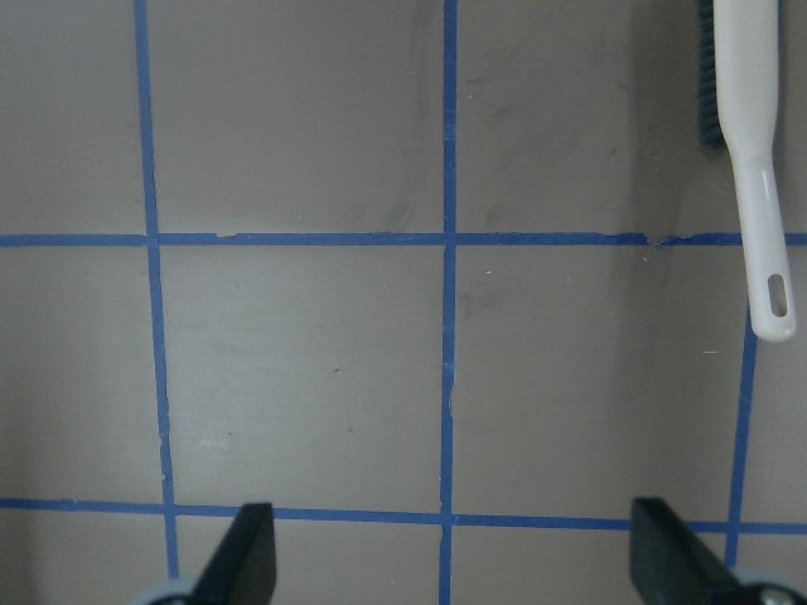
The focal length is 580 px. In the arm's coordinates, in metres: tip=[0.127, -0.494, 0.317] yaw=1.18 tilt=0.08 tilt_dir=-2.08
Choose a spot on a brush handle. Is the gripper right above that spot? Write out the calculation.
Brush handle: at (747, 24)
Where the gripper would land: (452, 340)
Gap right in the image ≈ 0.193 m
Gap up in the image ≈ 0.217 m
Image right, in the arm's axes = (cos(yaw), sin(yaw)) = (cos(1.18), sin(1.18)) = (0.381, 0.925)
Image up, in the arm's axes = (-sin(yaw), cos(yaw)) = (-0.925, 0.381)
Move = gap right × image right + gap up × image up = 0.193 × (0.381, 0.925) + 0.217 × (-0.925, 0.381) = (-0.127, 0.261) m
New position = tip + move = (0.127, -0.494) + (-0.127, 0.261) = (0.000, -0.233) m
Distance to move = √((-0.127)² + 0.261²) = 0.290 m
Lined up (within 0.02 m)? 0.290 ≥ 0.02, so no
